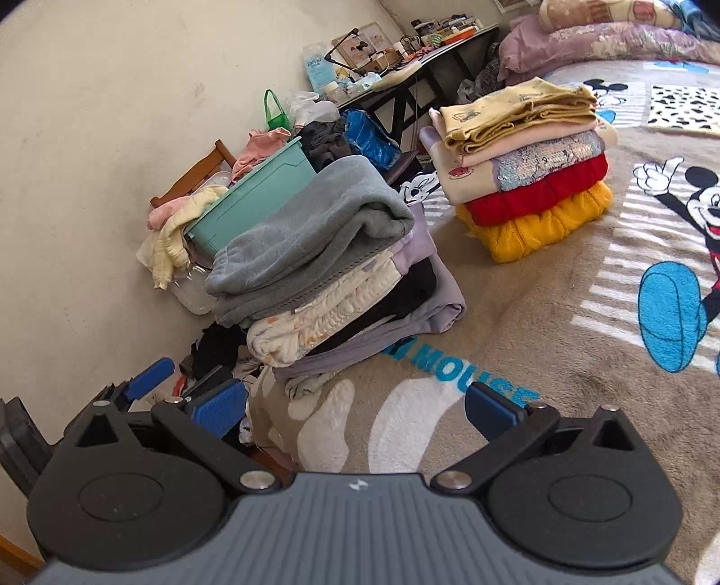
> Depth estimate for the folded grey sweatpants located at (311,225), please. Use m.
0.320
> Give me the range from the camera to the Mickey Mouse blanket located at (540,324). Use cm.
30.3
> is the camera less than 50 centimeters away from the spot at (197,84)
no
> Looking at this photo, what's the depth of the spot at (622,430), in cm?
6.2
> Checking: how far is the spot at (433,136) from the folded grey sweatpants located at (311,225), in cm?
22.2
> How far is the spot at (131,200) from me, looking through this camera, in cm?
113.2
